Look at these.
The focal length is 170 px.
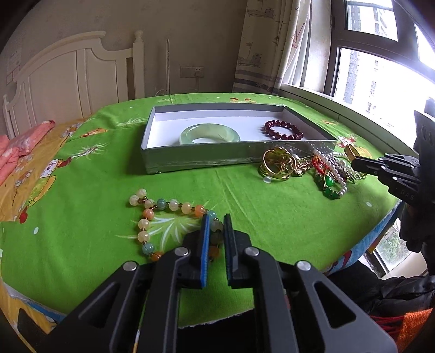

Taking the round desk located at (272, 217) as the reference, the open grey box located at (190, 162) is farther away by 38 mm.
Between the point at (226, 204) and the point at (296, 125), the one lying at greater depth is the point at (296, 125).
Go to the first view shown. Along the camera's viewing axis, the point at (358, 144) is 311 mm out.
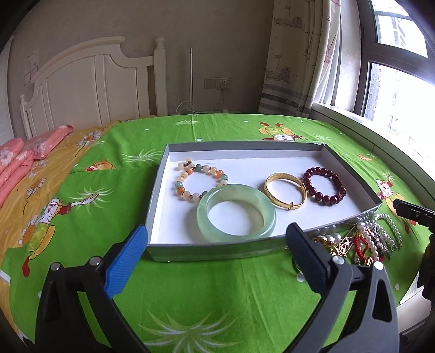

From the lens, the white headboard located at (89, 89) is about 817 mm away.
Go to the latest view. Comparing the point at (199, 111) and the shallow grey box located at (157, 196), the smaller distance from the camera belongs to the shallow grey box located at (157, 196).
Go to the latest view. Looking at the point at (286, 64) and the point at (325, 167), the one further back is the point at (286, 64).
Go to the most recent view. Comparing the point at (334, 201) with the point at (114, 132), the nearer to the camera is the point at (334, 201).
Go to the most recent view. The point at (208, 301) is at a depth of 105 mm.
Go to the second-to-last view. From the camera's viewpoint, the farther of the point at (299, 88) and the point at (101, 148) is the point at (299, 88).
